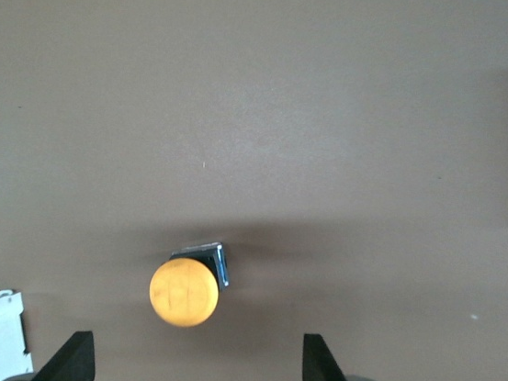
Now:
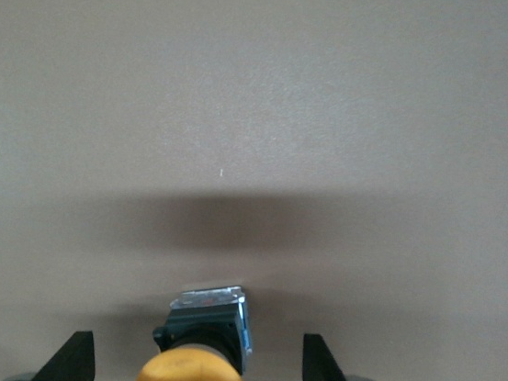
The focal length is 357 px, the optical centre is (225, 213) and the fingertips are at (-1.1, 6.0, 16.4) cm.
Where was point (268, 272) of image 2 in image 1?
[239, 231]
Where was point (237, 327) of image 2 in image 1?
[215, 260]
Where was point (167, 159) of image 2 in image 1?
[167, 157]
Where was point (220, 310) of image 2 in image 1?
[204, 251]
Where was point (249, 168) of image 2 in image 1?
[222, 161]
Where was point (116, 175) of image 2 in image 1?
[133, 169]
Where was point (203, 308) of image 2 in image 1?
[193, 252]
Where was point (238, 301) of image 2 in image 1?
[217, 247]
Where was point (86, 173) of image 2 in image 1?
[112, 169]
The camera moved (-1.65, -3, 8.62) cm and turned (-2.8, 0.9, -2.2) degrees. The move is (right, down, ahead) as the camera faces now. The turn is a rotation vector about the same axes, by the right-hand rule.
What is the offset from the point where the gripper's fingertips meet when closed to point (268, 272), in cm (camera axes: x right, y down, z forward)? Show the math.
Match in image 1: (239, 231)
Lens distortion: small
Corrected for the turn = (239, 231) rotated by (2.8, -0.9, 2.2) degrees = (233, 214)
Disparity in y = 214 − 272 = -58 px
Pixels from centre = 214 − 213 = 1 px
Depth = (focal length × move down − pixels from centre × move ahead) / disparity = (357 × (-3) − 1 × 8.62) / (-58) = (-1071 − 8.62) / (-58) = -1079.62 / (-58) = 18.6 cm
Right of the camera = (x − centre x) × depth / focal length = (268 − 225) × 18.6 / 357 = 2.2 cm
Down from the camera = (y − centre y) × depth / focal length = (272 − 213) × 18.6 / 357 = 3.1 cm
From the fingertips = (right, down, depth) − fingertips = (2.2, 3.1, 18.6) − (-1.1, 6.0, 16.4) = (3.3, -2.9, 2.2) cm
Between the fingers? no
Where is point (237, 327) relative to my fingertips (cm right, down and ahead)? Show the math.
Match in image 1: (215, 260)
Lens distortion: small
Corrected for the turn = (215, 260) rotated by (2.8, -0.9, 2.2) degrees = (208, 242)
Disparity in y = 242 − 327 = -85 px
Pixels from centre = 242 − 213 = 29 px
Depth = (focal length × move down − pixels from centre × move ahead) / disparity = (357 × (-3) − 29 × 8.62) / (-85) = (-1071 − 249.98) / (-85) = -1320.98 / (-85) = 15.5 cm
Right of the camera = (x − centre x) × depth / focal length = (237 − 225) × 15.5 / 357 = 0.5 cm
Down from the camera = (y − centre y) × depth / focal length = (327 − 213) × 15.5 / 357 = 4.9 cm
From the fingertips = (right, down, depth) − fingertips = (0.5, 4.9, 15.5) − (-1.1, 6.0, 16.4) = (1.6, -1.1, -0.9) cm
Between the fingers? maybe
